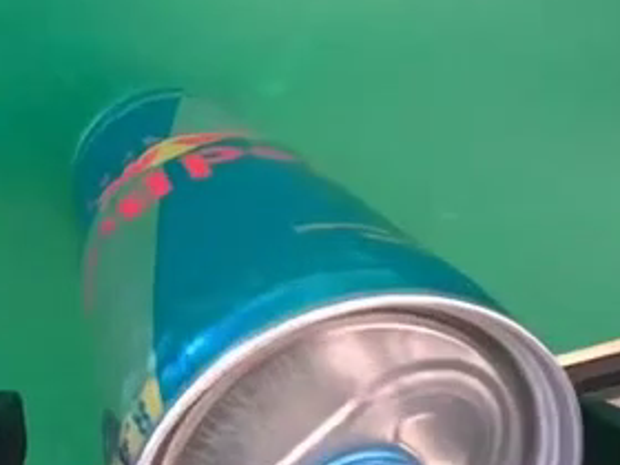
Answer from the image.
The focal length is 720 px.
**Out of the spot at (151, 275) and the spot at (375, 102), which is closer in?
[a] the spot at (375, 102) [b] the spot at (151, 275)**
b

**Which is closer: the spot at (415, 164), the spot at (129, 337)?
[a] the spot at (129, 337) [b] the spot at (415, 164)**
a

**How far does the spot at (603, 415) lie from the point of view of this shot?
[a] 5.5 centimeters [b] 10.0 centimeters [c] 3.0 centimeters**
b

**At what distance from the camera does the spot at (457, 200) appear?
[a] 8.8 centimeters [b] 23.4 centimeters [c] 14.3 centimeters**
b

**Estimate depth: the spot at (483, 260).
[a] 24.6 centimeters [b] 11.3 centimeters**
a

